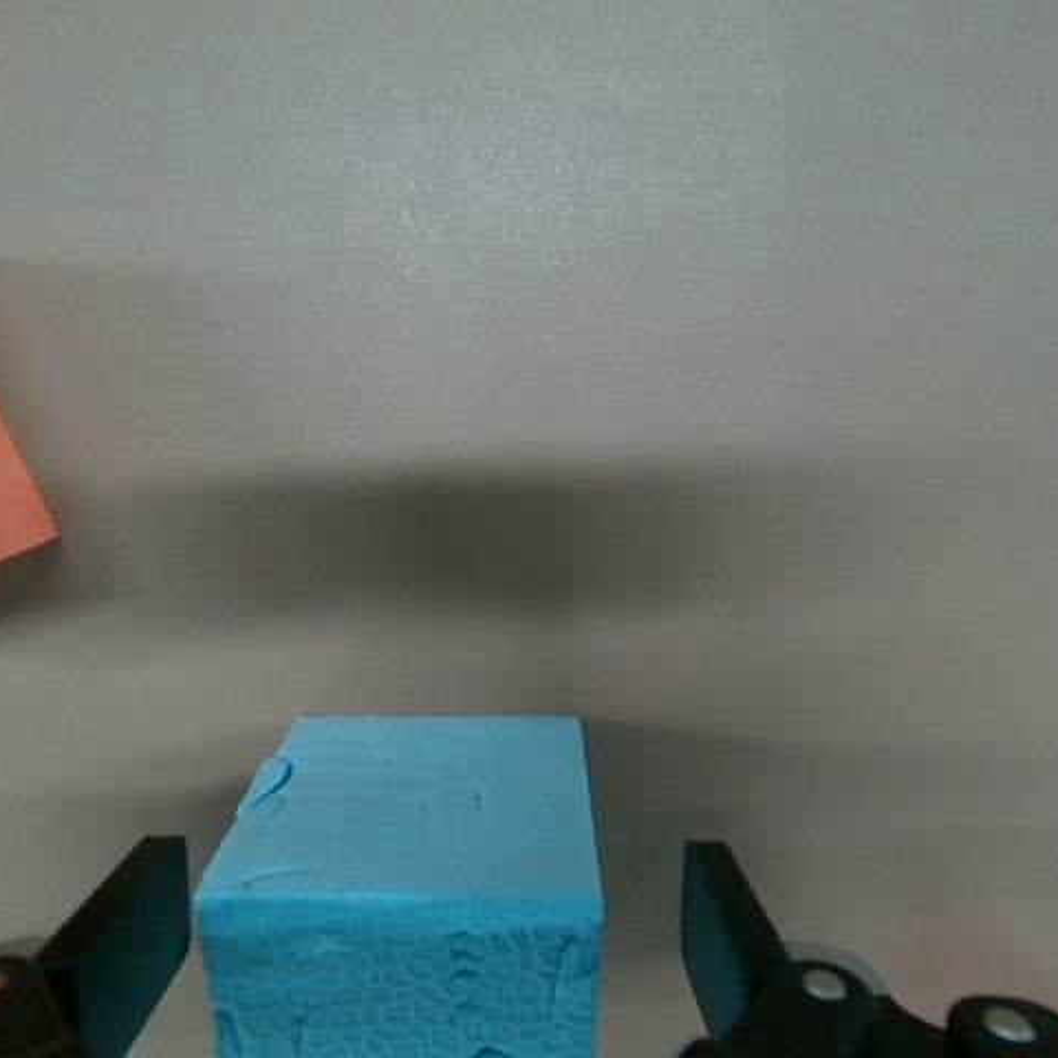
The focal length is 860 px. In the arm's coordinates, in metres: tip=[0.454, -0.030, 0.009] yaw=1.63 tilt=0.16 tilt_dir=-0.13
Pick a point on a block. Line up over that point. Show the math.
Block: pixel (400, 893)
Going straight down, the gripper lands at: (438, 861)
Offset right in the image ≈ -0.001 m
Offset up in the image ≈ 0.022 m (as if seen from straight overhead; perspective puts the point's pixel below the landing spot)
Image right, in the arm's axes = (cos(yaw), sin(yaw)) = (cos(1.63), sin(1.63)) = (-0.059, 0.998)
Image up, in the arm's axes = (-sin(yaw), cos(yaw)) = (-0.998, -0.059)
Move = offset right × image right + offset up × image up = -0.001 × (-0.059, 0.998) + 0.022 × (-0.998, -0.059) = (-0.022, -0.002) m
New position = tip + move = (0.454, -0.030) + (-0.022, -0.002) = (0.432, -0.032) m
Length of the move = √((-0.022)² + (-0.002)²) = 0.022 m
Lined up already (within 0.02 m)? 0.022 ≥ 0.02, so no
